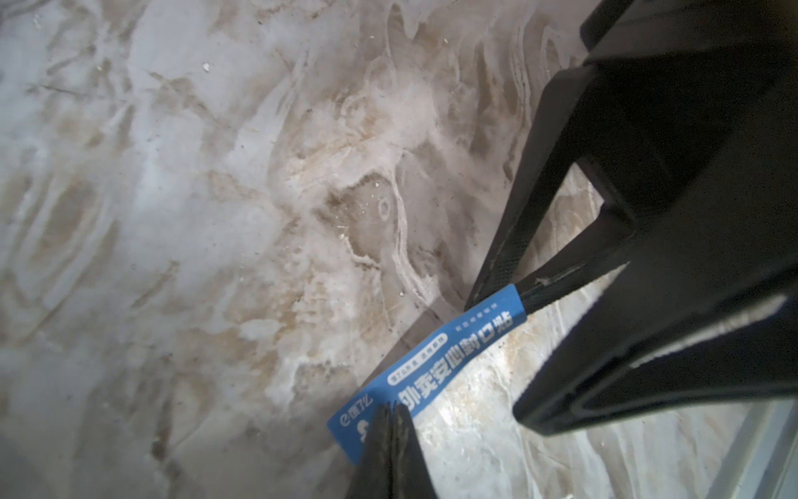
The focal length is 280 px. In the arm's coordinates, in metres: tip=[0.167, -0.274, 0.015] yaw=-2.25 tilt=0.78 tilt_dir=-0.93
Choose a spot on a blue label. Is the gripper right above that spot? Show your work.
Blue label: at (435, 371)
Going straight down, the gripper lands at: (389, 413)
Offset right in the picture ≈ 0.014 m
Offset up in the picture ≈ 0.013 m
Picture right, in the arm's axes = (cos(yaw), sin(yaw)) = (cos(-2.25), sin(-2.25)) = (-0.628, -0.778)
Picture up, in the arm's axes = (-sin(yaw), cos(yaw)) = (0.778, -0.628)
Move = offset right × picture right + offset up × picture up = 0.014 × (-0.628, -0.778) + 0.013 × (0.778, -0.628) = (0.001, -0.019) m
New position = tip + move = (0.167, -0.274) + (0.001, -0.019) = (0.168, -0.293) m
Distance to move = √(0.001² + (-0.019)²) = 0.019 m
Lined up (within 0.02 m)? 0.019 < 0.02, so yes
